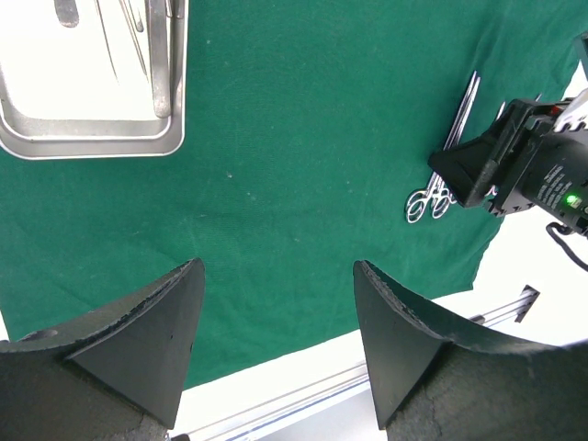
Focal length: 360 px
What is the projected distance from the fingertips to the silver tray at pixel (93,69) along the approach direction? Reply in plain English.
Close to 4.1 inches.
The cloth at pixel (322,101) sideways from the fingers: how far? Reply in plain English.
Just about 1.0 inches to the right.
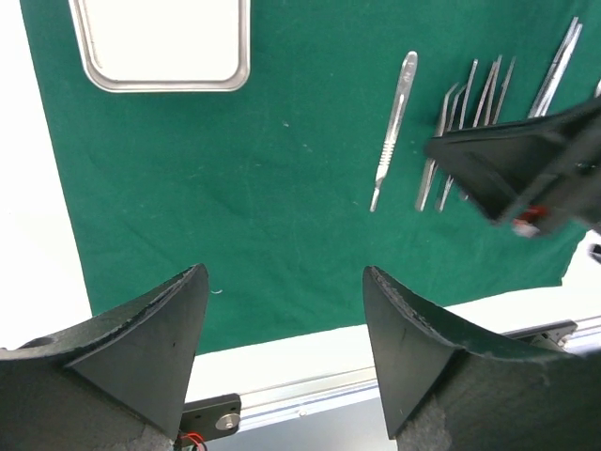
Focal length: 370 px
What is the projected distance from the fingertips to the cloth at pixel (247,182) along the approach direction? Reply in plain English.
Close to 5.0 inches.
The silver tray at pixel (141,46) sideways from the fingers: how far? Reply in plain English.
Just about 3.6 inches to the left.
